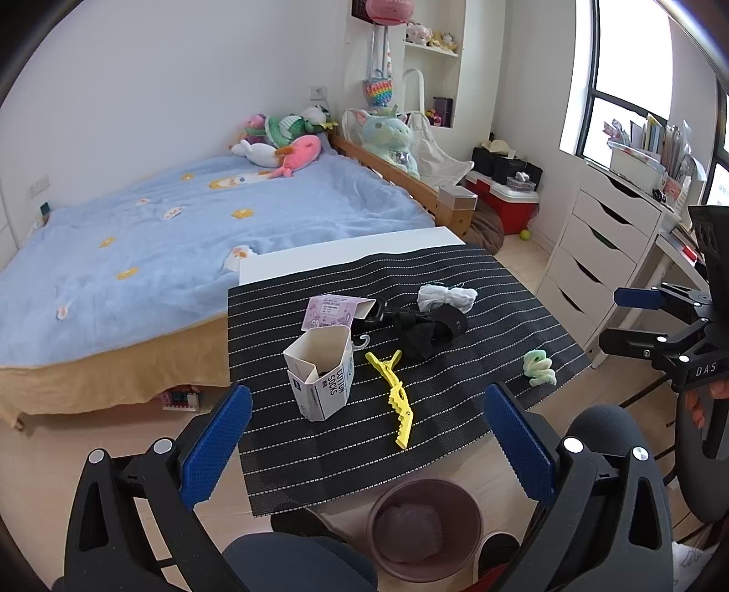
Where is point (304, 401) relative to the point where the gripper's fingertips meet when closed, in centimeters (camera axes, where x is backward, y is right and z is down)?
(-8.9, -5.2, 4.2)

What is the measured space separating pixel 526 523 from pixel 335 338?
0.760 m

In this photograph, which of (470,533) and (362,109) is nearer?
(470,533)

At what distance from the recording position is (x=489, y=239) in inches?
54.03

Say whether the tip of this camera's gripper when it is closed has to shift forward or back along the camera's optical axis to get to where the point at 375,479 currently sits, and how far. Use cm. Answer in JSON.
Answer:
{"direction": "forward", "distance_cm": 7.2}

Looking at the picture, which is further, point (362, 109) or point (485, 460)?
point (362, 109)

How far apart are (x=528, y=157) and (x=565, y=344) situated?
1.670 m

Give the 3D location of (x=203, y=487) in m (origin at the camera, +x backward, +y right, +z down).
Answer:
(-0.061, -0.049, 0.054)

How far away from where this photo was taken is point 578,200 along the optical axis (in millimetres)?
748

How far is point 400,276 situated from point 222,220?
591 millimetres

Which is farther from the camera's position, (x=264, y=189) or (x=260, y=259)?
(x=264, y=189)

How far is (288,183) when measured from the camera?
919 mm

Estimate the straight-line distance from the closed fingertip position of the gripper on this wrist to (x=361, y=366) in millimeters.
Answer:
159

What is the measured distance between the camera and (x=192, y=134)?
1.044m

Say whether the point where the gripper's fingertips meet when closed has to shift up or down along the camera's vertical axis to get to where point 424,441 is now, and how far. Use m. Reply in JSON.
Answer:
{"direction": "down", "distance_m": 0.085}

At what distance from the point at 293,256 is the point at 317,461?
31.9 centimetres

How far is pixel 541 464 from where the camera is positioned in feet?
0.198

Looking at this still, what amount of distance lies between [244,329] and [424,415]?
228 mm

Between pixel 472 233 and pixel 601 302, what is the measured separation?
2.543 feet

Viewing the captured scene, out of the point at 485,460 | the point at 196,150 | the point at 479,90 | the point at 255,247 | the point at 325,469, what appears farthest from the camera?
the point at 479,90

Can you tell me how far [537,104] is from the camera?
1.141 m

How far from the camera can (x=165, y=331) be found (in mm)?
449

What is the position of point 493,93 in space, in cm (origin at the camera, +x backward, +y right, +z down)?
(-123.7, 78.4, -135.1)

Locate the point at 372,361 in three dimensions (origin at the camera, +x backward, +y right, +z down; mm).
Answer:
(-284, 4, 54)

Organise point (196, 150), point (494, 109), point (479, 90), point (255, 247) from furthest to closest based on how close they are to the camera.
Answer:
point (494, 109) → point (479, 90) → point (196, 150) → point (255, 247)

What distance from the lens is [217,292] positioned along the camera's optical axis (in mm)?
478

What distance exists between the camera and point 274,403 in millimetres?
250
